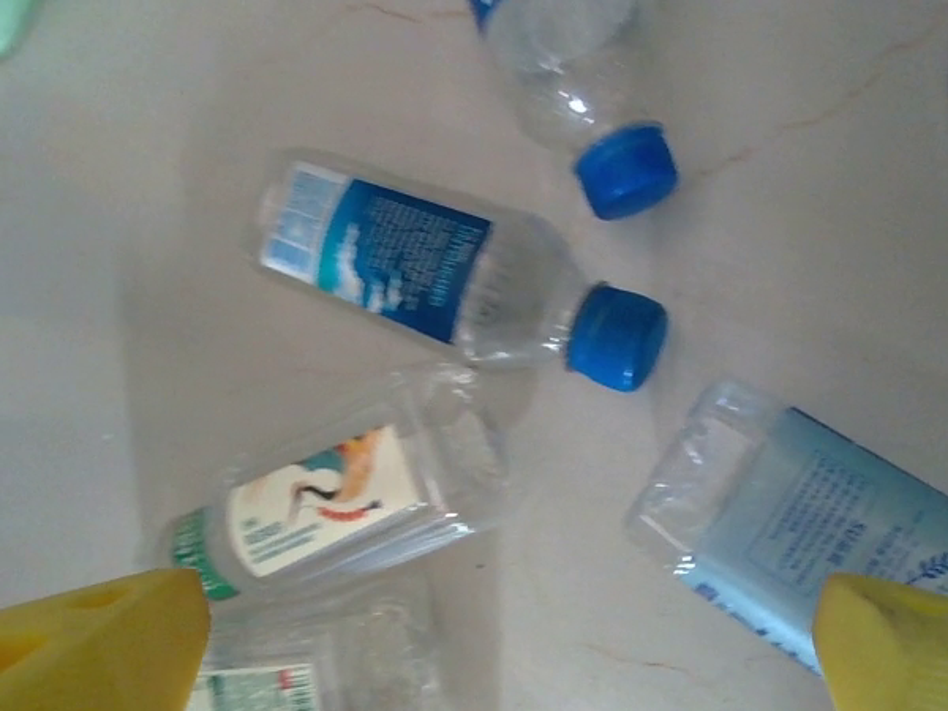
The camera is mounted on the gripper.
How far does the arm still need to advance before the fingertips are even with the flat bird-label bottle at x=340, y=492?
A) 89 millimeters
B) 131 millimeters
A)
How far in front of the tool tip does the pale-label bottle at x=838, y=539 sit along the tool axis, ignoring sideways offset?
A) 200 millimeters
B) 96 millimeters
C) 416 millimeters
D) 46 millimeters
D)
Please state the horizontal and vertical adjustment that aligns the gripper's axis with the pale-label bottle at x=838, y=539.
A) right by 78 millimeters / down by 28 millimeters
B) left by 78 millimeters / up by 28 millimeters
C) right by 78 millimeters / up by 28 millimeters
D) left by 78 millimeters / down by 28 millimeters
A)
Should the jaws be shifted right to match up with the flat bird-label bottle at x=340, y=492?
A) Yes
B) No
B)
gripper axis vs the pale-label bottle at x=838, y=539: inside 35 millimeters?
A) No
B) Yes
A)
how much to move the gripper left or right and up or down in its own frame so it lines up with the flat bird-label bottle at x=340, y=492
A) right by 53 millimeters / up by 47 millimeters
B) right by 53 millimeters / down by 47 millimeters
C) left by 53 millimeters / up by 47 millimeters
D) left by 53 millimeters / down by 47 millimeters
D)
